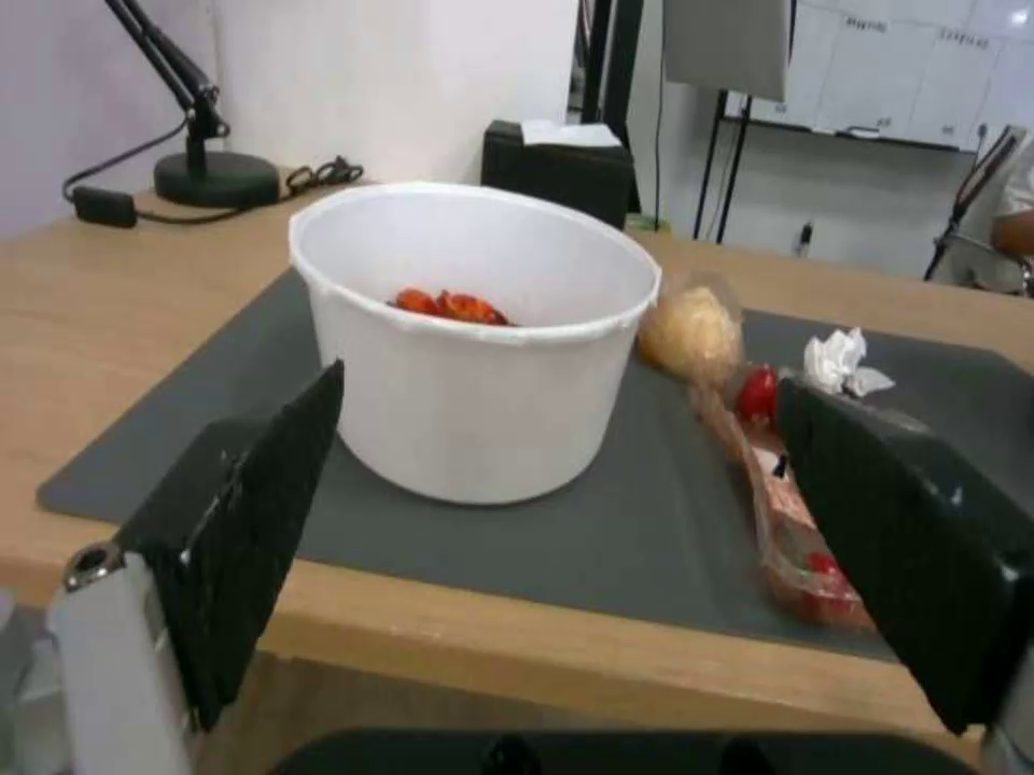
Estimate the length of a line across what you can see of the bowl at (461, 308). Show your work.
Physical size: about 21.6 cm
Endpoints: (415, 492), (491, 189)
Size in pixels = sqrt((491 - 415)^2 + (492 - 189)^2) = 312 px
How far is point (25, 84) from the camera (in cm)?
86.0
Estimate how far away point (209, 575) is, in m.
0.075
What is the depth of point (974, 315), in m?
0.686
